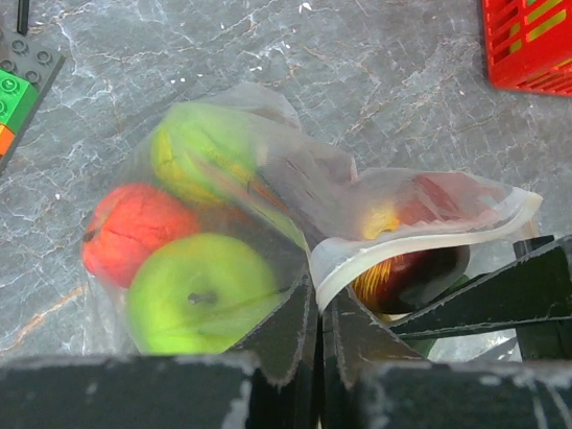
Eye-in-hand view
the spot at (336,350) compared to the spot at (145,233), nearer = spot at (336,350)
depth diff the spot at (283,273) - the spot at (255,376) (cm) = 19.0
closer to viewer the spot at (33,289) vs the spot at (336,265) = spot at (336,265)
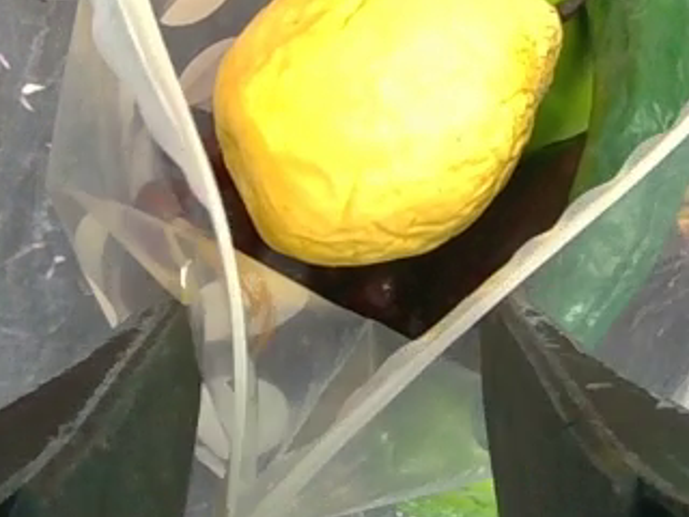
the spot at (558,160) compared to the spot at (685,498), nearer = spot at (685,498)
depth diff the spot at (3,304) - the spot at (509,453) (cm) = 21.3
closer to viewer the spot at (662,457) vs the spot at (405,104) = spot at (662,457)
